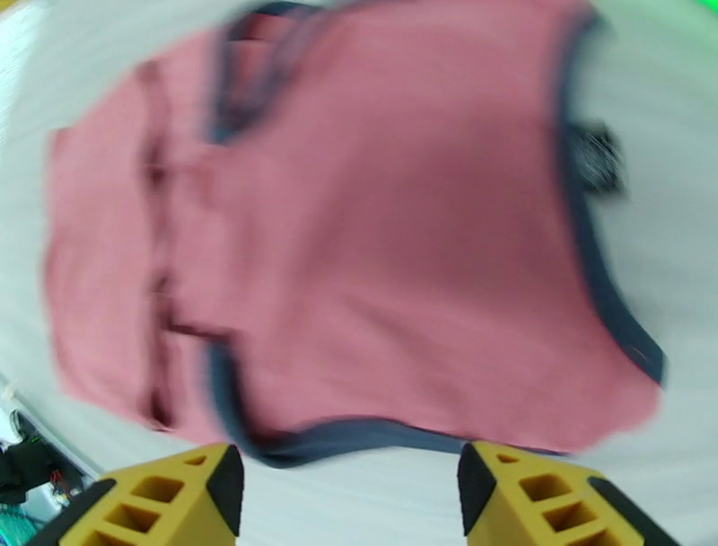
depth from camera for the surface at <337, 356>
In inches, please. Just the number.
8

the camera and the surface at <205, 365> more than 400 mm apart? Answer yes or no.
No

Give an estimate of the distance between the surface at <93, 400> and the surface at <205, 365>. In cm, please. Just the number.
17

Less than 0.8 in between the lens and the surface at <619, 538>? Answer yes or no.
No

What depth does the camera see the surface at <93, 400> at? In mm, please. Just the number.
271

